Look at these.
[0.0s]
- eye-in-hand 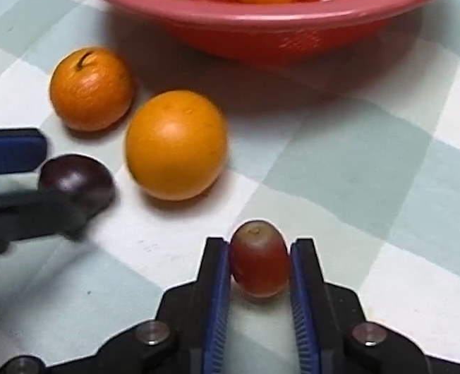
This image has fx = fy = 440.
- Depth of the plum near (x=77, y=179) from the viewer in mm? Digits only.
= 154
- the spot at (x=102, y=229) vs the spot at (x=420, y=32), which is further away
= spot at (x=420, y=32)
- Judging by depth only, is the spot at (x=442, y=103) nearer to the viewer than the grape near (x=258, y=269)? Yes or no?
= No
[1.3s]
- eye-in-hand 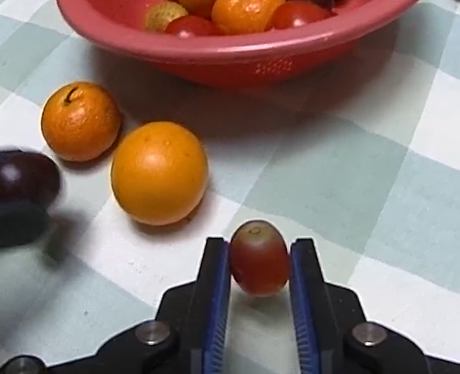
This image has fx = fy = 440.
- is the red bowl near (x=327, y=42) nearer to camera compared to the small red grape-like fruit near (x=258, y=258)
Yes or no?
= No
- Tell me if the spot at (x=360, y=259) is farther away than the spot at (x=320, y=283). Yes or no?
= Yes
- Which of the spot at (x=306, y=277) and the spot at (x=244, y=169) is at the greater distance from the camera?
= spot at (x=244, y=169)
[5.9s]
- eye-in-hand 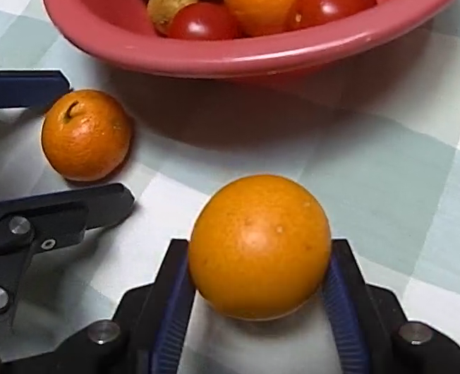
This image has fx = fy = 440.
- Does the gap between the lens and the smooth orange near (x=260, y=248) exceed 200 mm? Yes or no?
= No
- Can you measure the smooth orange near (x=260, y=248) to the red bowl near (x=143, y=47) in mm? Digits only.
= 71
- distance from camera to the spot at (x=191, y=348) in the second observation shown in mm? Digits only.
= 78
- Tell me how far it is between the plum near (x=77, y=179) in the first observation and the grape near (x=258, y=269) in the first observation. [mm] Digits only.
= 79
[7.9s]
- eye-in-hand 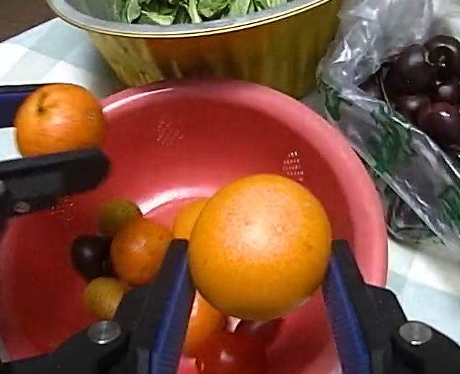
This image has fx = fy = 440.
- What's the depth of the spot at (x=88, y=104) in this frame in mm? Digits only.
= 157
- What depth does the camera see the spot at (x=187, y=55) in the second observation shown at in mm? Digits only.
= 145
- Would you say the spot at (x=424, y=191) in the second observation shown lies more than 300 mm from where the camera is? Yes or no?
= No
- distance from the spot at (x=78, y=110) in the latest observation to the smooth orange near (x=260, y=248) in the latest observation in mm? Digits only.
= 93
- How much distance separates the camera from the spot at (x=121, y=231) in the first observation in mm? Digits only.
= 164
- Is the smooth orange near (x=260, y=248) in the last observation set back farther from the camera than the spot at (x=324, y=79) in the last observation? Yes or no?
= No
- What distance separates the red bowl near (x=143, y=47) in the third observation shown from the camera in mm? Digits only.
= 127
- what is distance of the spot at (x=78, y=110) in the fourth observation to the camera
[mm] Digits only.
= 154
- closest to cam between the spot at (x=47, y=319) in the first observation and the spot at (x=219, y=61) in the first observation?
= spot at (x=47, y=319) in the first observation
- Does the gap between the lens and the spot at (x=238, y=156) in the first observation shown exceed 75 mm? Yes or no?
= Yes
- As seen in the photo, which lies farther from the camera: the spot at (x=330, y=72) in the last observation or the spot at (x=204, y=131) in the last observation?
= spot at (x=204, y=131) in the last observation
